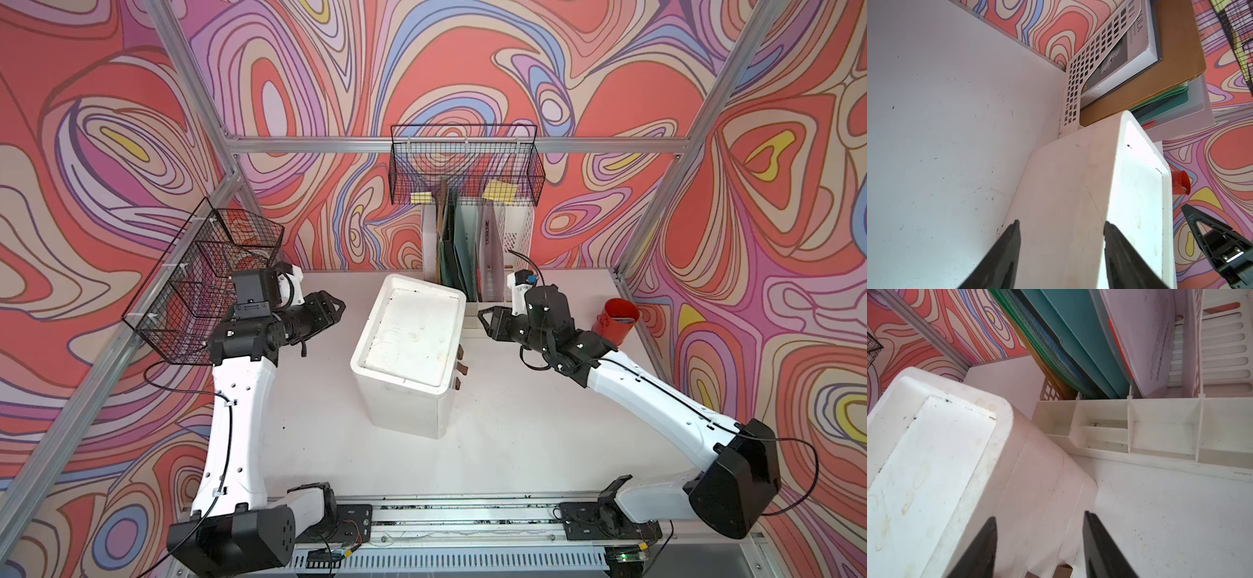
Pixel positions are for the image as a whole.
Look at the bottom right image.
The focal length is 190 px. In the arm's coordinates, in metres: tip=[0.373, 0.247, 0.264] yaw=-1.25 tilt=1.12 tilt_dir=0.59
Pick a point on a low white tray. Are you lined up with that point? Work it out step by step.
Low white tray: pixel (1198, 425)
Where the gripper would land if lowered straight down: (1121, 544)
Offset right in the picture: about 0.128 m
Offset up in the picture: about 0.113 m
Picture right, in the arm's axes = (cos(yaw), sin(yaw)) = (cos(-1.25), sin(-1.25)) = (0.315, -0.949)
Picture up, in the arm's axes = (-sin(yaw), cos(yaw)) = (0.949, 0.315)
Move = offset right * picture right + offset up * picture up = 0.128 * (0.315, -0.949) + 0.113 * (0.949, 0.315) = (0.148, -0.086) m
Goal = tip + move = (0.373, 0.247) + (0.148, -0.086) = (0.521, 0.161) m
Distance to move = sqrt(0.148^2 + (-0.086)^2) = 0.171 m
Lined up (within 0.02 m)? 0.171 >= 0.02, so no
